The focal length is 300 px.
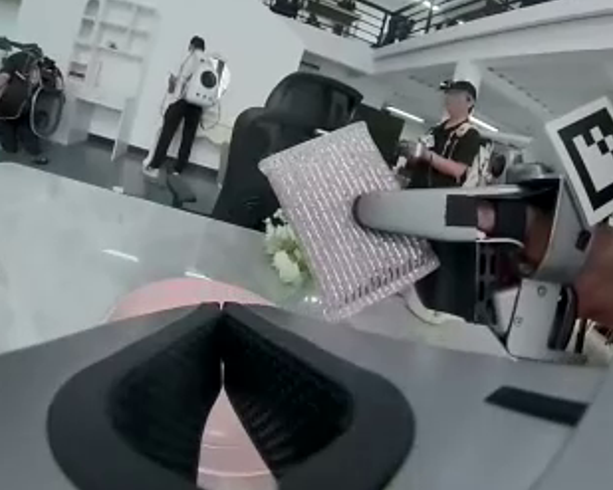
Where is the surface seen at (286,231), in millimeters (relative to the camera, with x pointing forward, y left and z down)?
(636, 40, -28)

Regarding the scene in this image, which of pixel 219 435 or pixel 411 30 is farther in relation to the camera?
pixel 411 30

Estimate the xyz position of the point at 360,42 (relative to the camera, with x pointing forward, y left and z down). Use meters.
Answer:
(4.817, -1.191, -3.607)

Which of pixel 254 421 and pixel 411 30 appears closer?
pixel 254 421

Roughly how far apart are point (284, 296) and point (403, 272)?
0.337m

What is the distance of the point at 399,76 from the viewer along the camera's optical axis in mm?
4784

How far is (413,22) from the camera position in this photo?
4450 millimetres

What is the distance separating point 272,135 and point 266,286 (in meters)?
0.506

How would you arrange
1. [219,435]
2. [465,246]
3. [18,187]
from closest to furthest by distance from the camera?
[465,246], [219,435], [18,187]

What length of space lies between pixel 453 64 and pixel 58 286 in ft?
14.991

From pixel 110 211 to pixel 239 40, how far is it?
363.1cm

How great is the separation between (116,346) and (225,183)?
0.900 m

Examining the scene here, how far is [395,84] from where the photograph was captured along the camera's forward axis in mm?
5048

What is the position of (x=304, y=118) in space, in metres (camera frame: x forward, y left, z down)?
(0.864, -0.007, -0.379)

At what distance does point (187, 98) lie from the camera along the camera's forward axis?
270.2 centimetres

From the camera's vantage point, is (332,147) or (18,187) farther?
(18,187)

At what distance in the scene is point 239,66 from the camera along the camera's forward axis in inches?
127.55

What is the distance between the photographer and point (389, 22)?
4764 mm

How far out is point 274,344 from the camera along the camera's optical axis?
9.0 centimetres

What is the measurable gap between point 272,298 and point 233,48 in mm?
3729

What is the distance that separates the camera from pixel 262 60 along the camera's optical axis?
3331 millimetres

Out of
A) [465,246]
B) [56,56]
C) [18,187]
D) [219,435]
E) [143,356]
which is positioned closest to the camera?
[143,356]

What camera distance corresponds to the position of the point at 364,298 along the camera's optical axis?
210 mm
